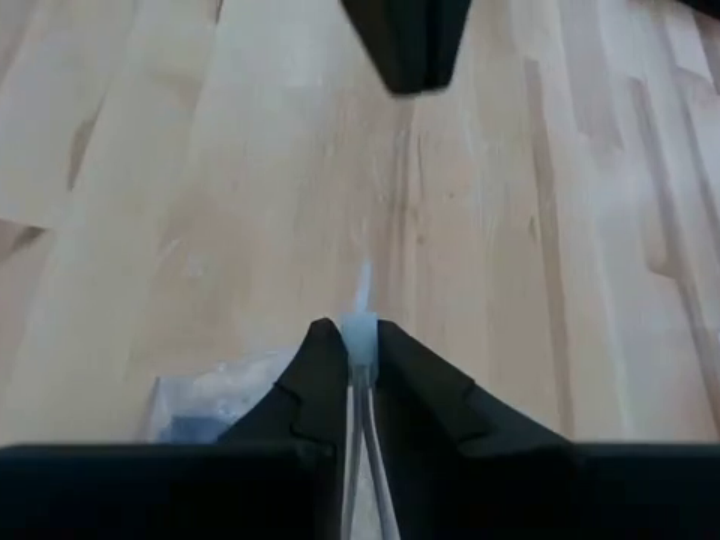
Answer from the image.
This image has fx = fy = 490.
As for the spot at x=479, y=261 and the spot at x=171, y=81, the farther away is the spot at x=479, y=261.
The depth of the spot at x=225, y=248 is 0.23 meters.
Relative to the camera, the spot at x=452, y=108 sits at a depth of 0.33 meters.
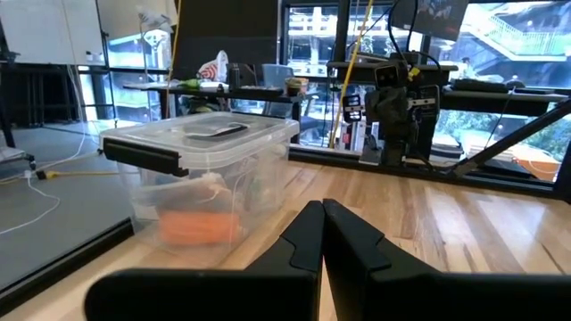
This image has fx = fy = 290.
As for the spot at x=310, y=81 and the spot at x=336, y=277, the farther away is the spot at x=310, y=81.
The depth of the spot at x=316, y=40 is 3.23 meters.
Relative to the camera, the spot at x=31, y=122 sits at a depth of 3.98 meters.
